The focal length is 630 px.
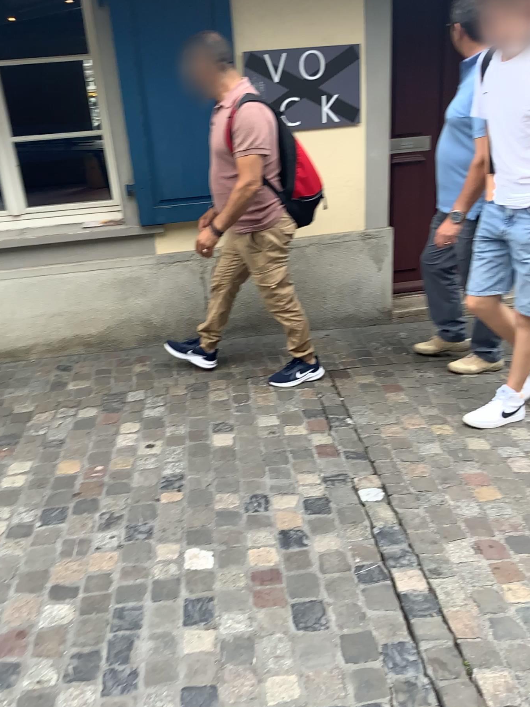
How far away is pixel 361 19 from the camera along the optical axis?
3.17 meters

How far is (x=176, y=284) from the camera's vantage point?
342 cm

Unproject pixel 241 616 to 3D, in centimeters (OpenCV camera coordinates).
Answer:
(-7, 74, 178)

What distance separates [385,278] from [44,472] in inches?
89.1

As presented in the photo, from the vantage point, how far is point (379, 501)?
7.34ft

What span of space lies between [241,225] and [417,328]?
1.46 m

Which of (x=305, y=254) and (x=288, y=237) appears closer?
(x=288, y=237)

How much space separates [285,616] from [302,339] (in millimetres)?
1514

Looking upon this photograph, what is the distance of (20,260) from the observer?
127 inches

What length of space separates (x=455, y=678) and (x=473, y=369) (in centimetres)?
181

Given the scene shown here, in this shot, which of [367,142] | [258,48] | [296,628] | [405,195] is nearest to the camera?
[296,628]

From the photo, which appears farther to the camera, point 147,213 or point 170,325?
point 170,325

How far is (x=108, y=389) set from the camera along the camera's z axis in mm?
3101

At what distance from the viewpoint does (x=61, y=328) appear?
343 centimetres

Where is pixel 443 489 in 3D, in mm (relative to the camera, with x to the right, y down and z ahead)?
(649, 495, 2284)

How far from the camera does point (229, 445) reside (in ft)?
8.55

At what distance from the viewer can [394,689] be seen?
60.8 inches

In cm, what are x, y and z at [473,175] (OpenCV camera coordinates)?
(76, -65, 228)

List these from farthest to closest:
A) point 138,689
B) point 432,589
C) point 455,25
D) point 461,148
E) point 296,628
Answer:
point 461,148
point 455,25
point 432,589
point 296,628
point 138,689

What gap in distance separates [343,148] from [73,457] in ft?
7.05

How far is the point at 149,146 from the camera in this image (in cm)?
309

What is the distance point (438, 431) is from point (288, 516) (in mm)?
849

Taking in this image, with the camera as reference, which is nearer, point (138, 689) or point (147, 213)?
point (138, 689)
